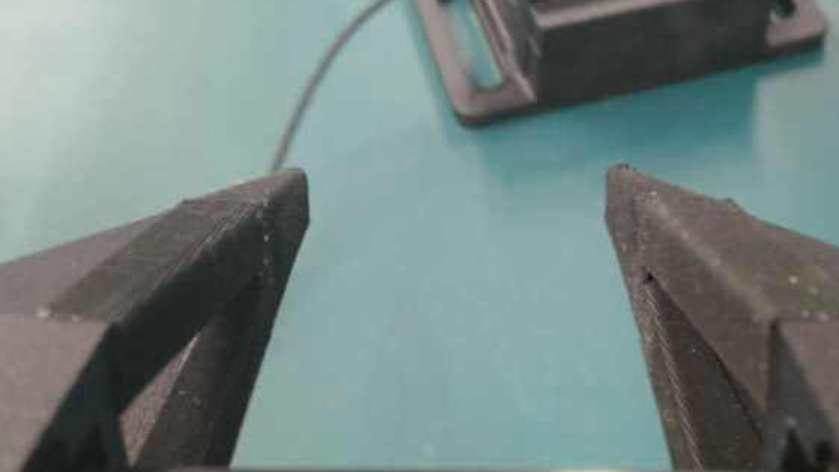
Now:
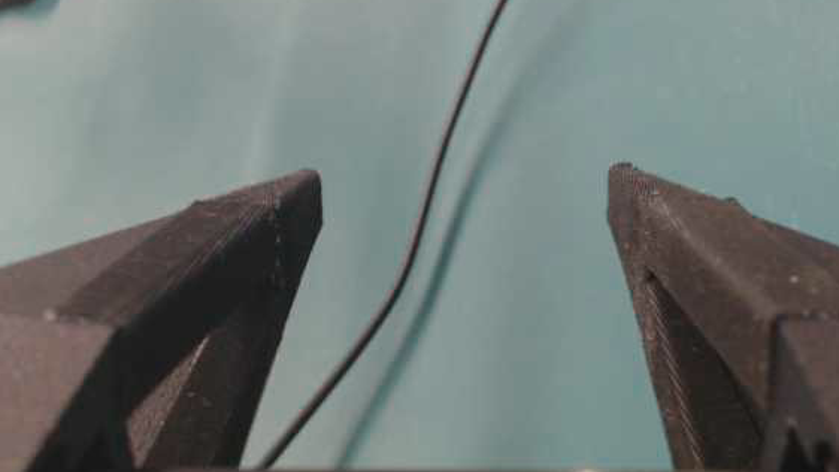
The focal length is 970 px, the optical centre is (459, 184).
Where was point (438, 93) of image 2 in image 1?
hidden
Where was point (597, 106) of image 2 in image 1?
[334, 349]
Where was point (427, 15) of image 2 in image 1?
hidden
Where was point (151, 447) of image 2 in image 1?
on the gripper
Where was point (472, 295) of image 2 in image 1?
out of view
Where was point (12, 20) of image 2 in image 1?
out of view
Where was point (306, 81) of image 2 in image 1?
hidden
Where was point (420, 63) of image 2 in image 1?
hidden
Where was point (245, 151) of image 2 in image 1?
out of view
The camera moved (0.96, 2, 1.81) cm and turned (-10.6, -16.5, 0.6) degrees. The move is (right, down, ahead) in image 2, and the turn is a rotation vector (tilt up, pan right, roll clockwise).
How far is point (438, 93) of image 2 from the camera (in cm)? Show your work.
In image 1: hidden, so can't triangulate
Depth ~ 35.5 cm
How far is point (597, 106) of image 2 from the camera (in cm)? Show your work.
In image 1: (334, 349)
Lens distortion: small
Without the rotation = (334, 349) rotated by (10.6, 16.5, -0.6) degrees = (617, 167)
Parallax in y = 167 - 106 = 61 px
Pixels from centre = 167 - 184 = -17 px
Depth = (focal length * move down - pixels from centre * move ahead) / parallax = (970 * 2 - (-17) * 1.81) / 61 = (1940 - (-30.77)) / 61 = 1970.77 / 61 = 32.3 cm
